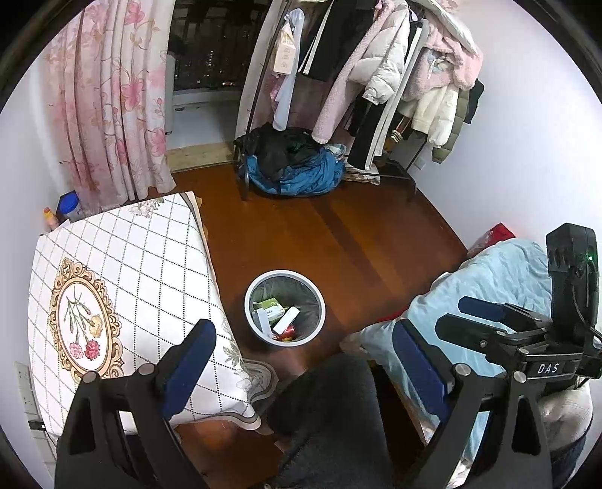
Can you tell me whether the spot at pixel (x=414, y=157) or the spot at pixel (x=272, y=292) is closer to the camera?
The spot at pixel (x=272, y=292).
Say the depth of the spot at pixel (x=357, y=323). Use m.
1.03 m.
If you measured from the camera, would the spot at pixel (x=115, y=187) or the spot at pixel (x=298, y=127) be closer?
The spot at pixel (x=115, y=187).
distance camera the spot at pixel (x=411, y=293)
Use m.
1.23 m.
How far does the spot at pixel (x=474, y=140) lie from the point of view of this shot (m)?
1.28 m.
